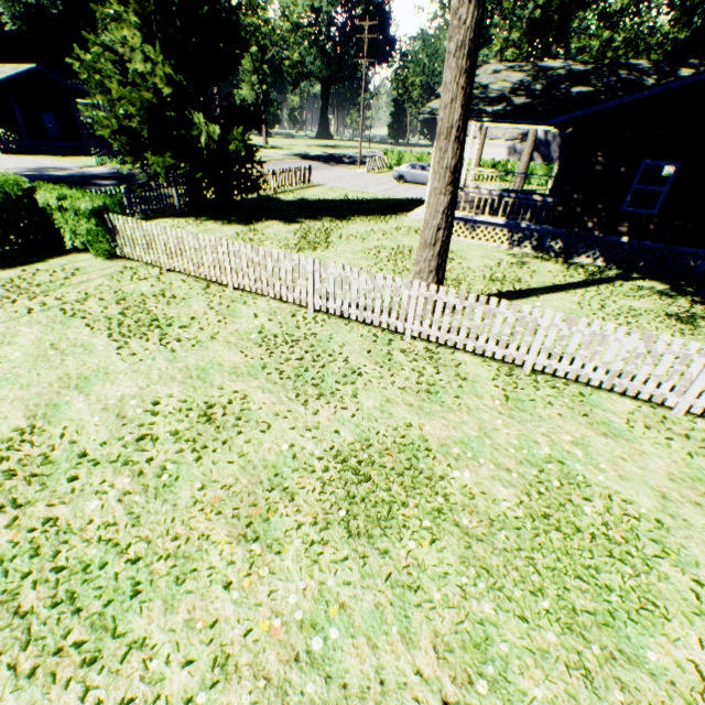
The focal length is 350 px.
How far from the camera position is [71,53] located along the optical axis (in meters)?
42.7

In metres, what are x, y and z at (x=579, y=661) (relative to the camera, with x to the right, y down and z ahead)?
(2.08, 2.82, 3.22)

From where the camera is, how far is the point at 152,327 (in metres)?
7.75

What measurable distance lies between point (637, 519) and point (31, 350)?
10.2 meters

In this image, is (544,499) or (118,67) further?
(118,67)

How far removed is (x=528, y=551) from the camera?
13.2 ft

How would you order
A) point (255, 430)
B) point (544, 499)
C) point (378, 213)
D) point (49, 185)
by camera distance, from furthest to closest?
point (378, 213) → point (49, 185) → point (255, 430) → point (544, 499)

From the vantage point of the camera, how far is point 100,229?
10391 mm

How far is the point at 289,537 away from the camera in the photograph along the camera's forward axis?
4.03 meters

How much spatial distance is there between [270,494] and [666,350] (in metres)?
6.65

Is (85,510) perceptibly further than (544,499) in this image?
No

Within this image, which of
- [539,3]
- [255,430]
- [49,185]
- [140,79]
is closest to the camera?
[255,430]

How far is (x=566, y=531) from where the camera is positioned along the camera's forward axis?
4.25 meters

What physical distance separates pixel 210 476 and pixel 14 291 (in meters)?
8.40

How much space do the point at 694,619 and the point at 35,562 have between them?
675 cm

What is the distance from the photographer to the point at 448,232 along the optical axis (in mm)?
7926

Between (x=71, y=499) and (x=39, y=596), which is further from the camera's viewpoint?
(x=71, y=499)

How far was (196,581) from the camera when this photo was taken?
359 cm

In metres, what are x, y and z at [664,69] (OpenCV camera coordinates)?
(11.77, -10.65, 13.29)

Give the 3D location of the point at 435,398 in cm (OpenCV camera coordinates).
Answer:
(148, 81, 626)

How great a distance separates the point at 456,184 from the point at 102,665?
28.7 feet

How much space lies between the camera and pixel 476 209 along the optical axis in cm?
1636

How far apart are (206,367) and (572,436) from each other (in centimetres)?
643
